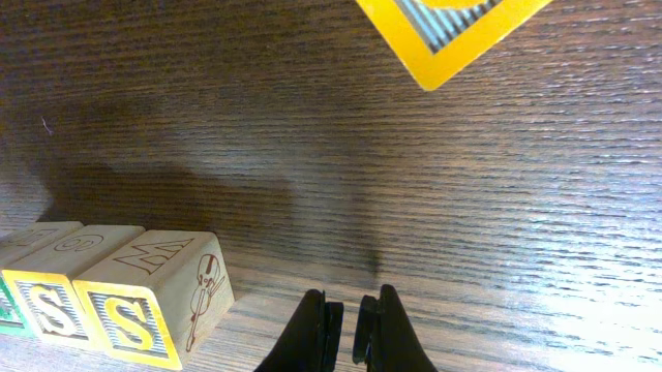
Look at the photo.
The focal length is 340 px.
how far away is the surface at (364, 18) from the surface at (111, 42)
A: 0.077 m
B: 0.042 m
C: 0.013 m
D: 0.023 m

A

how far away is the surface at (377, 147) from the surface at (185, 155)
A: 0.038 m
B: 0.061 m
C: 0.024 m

B

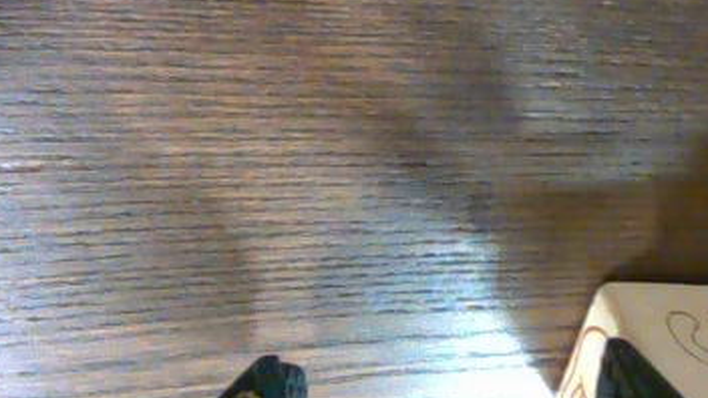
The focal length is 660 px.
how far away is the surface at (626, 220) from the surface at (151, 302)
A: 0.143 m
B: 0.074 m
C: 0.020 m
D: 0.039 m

B

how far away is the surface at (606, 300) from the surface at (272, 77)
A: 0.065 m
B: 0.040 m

A

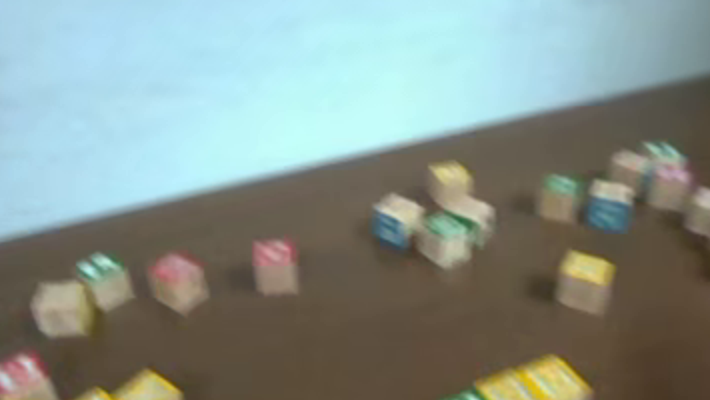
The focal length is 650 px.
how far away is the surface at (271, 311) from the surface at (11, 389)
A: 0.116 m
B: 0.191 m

B

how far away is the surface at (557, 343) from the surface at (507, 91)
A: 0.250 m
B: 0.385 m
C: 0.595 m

B

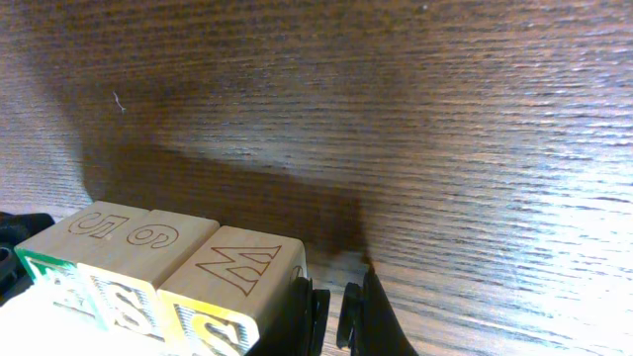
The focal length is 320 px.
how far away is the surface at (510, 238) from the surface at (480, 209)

0.011 m

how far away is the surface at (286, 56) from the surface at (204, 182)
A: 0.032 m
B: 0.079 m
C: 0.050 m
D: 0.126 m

C

